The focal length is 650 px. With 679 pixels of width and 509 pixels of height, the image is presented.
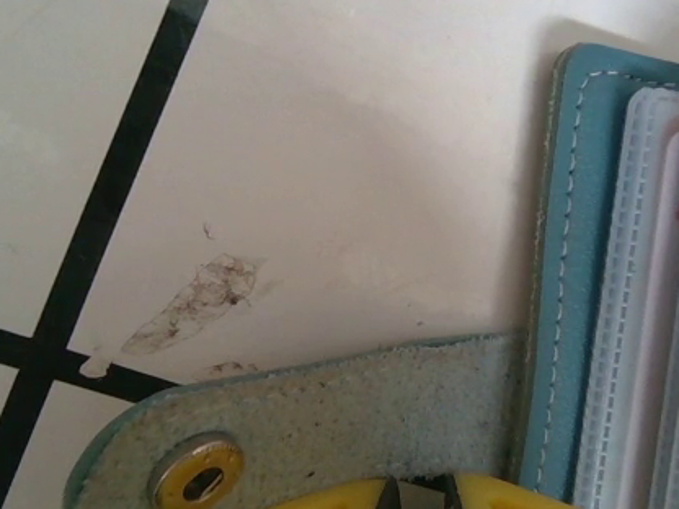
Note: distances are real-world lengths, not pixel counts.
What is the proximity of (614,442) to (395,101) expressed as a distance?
0.182ft

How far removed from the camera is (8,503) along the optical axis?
0.08 meters

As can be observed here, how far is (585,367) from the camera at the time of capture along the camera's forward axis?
8.7 cm

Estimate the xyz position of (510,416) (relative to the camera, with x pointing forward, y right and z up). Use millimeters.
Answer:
(92, 25, -24)

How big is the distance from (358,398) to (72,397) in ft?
0.12

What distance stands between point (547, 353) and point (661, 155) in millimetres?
30

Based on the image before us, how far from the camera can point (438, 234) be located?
0.287 feet

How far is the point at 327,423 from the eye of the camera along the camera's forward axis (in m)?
0.09

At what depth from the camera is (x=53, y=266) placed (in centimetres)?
7.9

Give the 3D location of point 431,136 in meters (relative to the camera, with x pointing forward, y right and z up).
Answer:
(0.086, 0.012, 0.016)

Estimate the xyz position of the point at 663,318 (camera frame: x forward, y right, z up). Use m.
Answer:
(0.083, 0.044, -0.009)

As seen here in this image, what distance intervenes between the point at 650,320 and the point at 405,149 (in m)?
0.04

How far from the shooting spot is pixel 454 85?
0.281ft

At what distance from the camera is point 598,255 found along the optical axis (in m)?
0.09

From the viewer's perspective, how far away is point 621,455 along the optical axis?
86 mm

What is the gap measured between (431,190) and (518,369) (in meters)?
0.03

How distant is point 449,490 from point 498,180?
43 mm

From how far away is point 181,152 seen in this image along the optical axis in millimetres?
80
